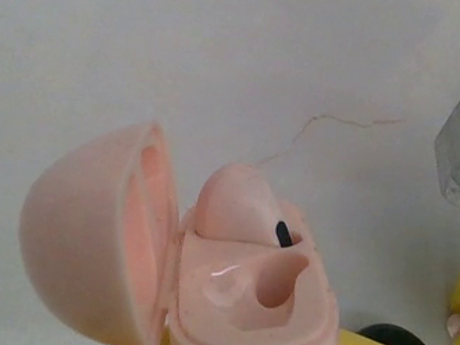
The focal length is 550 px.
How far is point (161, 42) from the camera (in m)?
0.284
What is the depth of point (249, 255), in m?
0.075
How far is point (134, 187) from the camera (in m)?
0.070
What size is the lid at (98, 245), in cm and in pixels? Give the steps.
Actual size ≈ 2.7 cm
Edges: (98, 139), (98, 340)
Size in the image = 340 - 139 = 201 px
